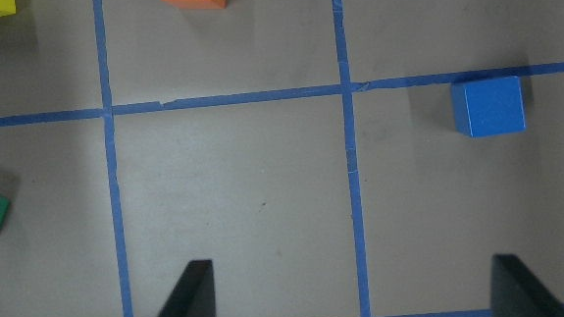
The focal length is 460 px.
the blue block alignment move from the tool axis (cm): 13.8 right / 2.8 up
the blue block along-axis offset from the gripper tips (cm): 24.8
